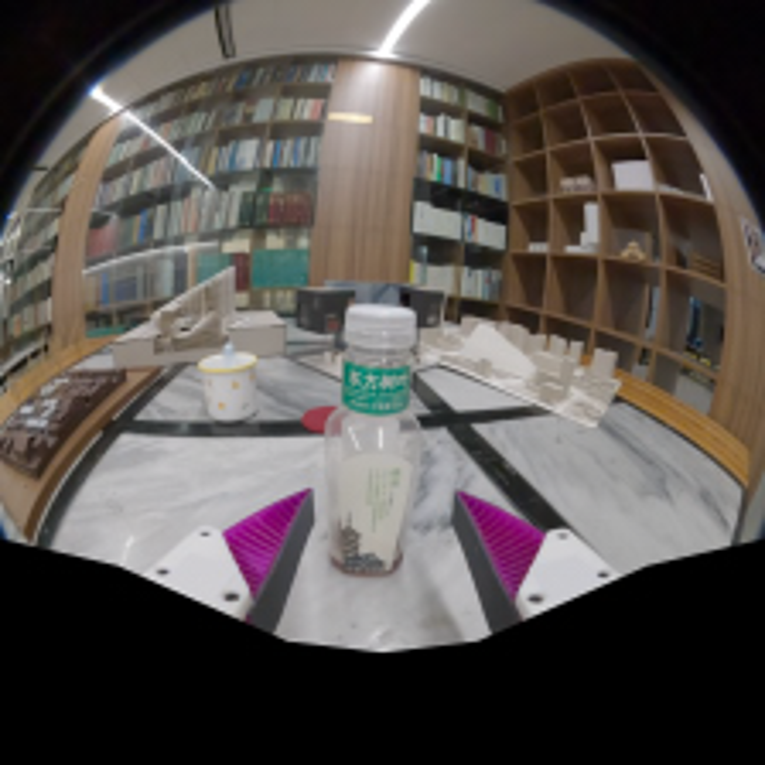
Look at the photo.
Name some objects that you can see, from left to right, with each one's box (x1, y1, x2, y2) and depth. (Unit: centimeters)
white architectural model: [113, 266, 287, 365], 71.8 cm
white lidded mug: [198, 345, 256, 423], 40.0 cm
book: [232, 253, 249, 294], 190.5 cm
red round coaster: [301, 406, 338, 434], 46.2 cm
clear plastic bottle: [324, 304, 423, 577], 16.6 cm
white architectural model: [420, 318, 622, 427], 65.7 cm

